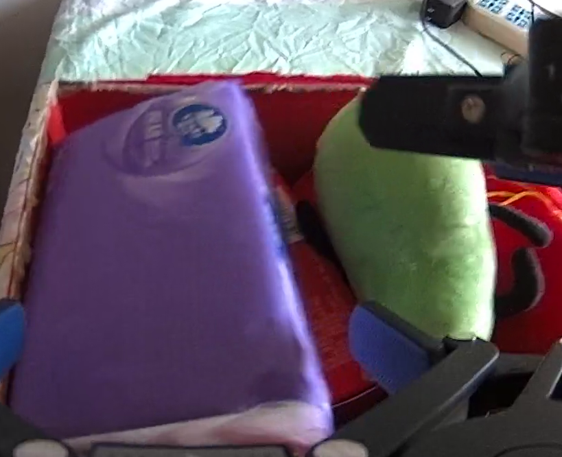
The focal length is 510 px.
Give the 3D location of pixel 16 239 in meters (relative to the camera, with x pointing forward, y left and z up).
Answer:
(0.177, 0.100, -0.006)

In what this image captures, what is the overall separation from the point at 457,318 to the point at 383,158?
7.0 centimetres

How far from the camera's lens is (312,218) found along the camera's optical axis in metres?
0.250

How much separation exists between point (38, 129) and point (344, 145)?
0.451 feet

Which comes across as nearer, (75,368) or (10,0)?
(75,368)

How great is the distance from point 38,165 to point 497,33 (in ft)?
1.992

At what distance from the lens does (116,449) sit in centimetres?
6.1

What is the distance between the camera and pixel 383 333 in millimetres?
124

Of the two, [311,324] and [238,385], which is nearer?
[238,385]

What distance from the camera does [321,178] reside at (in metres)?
0.227

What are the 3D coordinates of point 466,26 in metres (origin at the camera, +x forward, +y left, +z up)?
(0.621, -0.261, 0.262)

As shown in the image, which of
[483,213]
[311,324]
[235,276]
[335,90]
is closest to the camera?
[235,276]

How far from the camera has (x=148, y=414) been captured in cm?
13.1

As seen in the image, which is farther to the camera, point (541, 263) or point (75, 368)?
point (541, 263)

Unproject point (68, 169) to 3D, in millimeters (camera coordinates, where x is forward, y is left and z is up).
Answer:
(203, 90, 25)

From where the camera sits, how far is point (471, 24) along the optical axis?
617 mm

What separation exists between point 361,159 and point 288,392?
0.361 ft

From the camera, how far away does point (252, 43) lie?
0.509 meters

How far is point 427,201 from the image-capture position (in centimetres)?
19.8

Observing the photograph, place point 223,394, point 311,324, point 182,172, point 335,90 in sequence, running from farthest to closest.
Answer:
1. point 335,90
2. point 311,324
3. point 182,172
4. point 223,394

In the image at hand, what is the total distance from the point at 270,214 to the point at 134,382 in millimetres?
74

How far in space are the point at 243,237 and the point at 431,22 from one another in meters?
0.554

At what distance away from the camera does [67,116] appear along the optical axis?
247 mm
